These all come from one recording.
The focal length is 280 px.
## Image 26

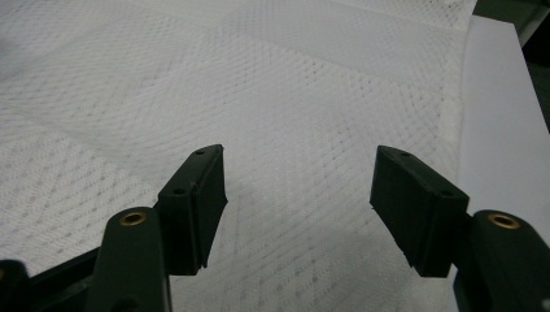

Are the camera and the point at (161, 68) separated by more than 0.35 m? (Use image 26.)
no
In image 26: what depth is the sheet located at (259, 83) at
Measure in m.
approximately 0.199 m
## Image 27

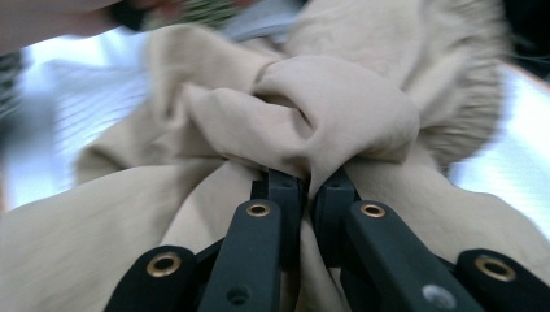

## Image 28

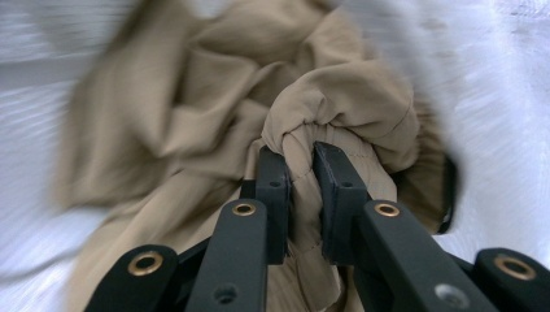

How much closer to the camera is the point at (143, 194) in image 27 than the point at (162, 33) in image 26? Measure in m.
0.100 m
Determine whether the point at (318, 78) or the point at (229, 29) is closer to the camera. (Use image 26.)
the point at (318, 78)
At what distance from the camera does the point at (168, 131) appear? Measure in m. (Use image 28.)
approximately 0.132 m
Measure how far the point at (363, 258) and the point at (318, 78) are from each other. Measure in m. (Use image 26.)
approximately 0.131 m
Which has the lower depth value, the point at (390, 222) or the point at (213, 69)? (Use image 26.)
the point at (390, 222)
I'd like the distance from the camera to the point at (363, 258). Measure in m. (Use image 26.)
approximately 0.124 m
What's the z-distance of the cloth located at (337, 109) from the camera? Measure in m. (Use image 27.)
approximately 0.090 m
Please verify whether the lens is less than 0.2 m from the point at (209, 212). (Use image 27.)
yes
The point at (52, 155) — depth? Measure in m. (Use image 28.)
approximately 0.141 m
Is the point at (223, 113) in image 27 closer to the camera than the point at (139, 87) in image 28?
yes
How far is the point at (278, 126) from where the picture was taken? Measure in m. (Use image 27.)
approximately 0.092 m
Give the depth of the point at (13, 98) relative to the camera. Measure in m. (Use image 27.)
approximately 0.267 m
